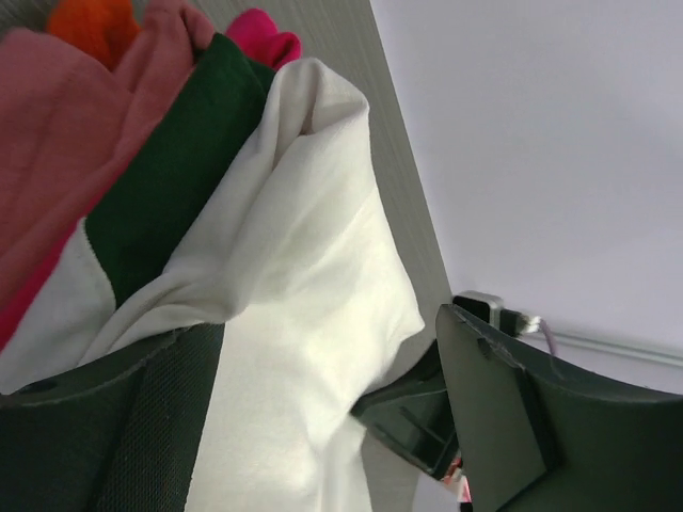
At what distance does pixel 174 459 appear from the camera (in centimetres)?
10.2

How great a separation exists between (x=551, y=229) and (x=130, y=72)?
24.49 inches

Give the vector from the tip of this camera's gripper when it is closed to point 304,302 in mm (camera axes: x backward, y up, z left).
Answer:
(-40, -2, 14)

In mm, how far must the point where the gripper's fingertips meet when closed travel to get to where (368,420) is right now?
161

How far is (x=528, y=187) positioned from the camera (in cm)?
56.3

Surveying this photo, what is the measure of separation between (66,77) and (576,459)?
0.171 m

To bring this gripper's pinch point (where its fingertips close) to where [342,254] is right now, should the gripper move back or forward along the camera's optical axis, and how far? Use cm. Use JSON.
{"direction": "forward", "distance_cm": 3.7}

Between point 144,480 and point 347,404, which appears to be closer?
point 144,480

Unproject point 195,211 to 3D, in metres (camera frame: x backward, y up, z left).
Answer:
(-0.135, 0.015, 0.047)

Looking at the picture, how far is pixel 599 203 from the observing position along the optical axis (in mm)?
550

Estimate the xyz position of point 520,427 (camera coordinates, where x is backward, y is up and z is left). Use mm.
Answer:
(-83, -34, -36)

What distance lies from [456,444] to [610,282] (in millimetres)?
565

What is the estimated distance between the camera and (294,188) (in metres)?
0.134

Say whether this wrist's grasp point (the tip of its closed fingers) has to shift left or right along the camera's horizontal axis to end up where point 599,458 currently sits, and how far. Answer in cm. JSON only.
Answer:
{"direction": "right", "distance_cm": 4.0}

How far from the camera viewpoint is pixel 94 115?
138mm

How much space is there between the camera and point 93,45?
0.160 metres

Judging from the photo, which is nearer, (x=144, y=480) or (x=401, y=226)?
(x=144, y=480)

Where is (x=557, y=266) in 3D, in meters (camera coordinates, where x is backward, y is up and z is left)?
(-0.719, -0.013, -0.371)

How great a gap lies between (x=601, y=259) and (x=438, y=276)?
0.870ft

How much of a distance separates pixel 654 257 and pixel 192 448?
2.365 ft

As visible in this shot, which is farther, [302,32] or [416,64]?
[416,64]

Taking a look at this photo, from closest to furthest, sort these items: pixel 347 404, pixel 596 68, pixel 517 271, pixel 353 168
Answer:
pixel 353 168 < pixel 347 404 < pixel 596 68 < pixel 517 271

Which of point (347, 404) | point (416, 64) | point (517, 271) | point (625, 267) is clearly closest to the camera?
point (347, 404)

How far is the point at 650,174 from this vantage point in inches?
19.02

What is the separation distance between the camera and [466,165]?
0.558m

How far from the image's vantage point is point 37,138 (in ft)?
0.434
